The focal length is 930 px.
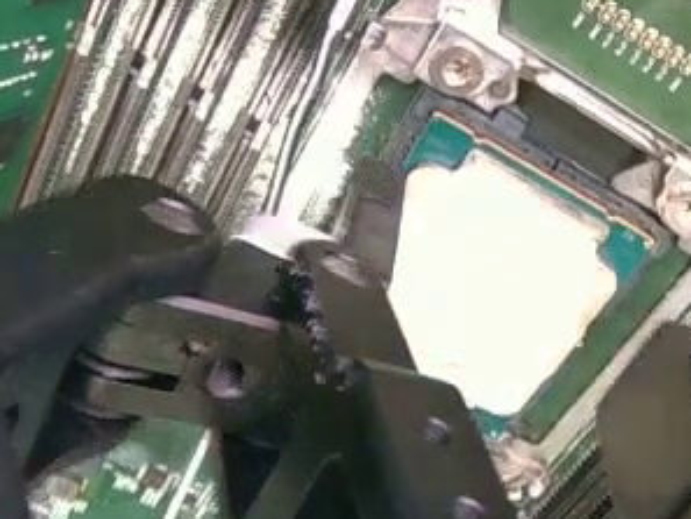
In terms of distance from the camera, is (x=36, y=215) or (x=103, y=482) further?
(x=103, y=482)

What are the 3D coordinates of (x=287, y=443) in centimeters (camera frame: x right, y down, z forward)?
(-0.7, 2.1, 10.6)

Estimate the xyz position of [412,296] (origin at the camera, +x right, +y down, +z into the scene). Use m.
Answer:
(0.012, 0.007, 0.167)

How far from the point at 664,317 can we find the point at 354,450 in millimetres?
102

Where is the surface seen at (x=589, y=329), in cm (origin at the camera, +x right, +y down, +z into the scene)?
(4.7, 1.3, 17.2)

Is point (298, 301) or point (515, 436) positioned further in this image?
point (515, 436)

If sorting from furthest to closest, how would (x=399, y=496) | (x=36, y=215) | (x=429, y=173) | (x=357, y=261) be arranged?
1. (x=429, y=173)
2. (x=357, y=261)
3. (x=36, y=215)
4. (x=399, y=496)

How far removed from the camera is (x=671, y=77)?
15.0cm

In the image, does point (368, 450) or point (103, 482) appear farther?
point (103, 482)

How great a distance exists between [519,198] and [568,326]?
0.027 meters

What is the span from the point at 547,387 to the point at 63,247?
112 mm

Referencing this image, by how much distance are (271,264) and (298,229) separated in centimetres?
1.2

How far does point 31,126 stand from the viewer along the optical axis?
0.159 m

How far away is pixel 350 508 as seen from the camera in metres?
0.084

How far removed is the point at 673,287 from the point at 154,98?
9.7cm

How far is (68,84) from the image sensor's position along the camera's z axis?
161 millimetres

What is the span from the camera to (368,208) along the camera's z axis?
132 millimetres

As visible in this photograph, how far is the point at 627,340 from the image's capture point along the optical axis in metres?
0.173

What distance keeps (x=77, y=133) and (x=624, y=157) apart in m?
0.093

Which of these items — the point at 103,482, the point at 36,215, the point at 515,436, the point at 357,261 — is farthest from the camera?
the point at 103,482

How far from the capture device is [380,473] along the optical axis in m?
0.078

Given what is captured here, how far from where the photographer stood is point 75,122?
165 mm

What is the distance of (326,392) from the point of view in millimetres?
96
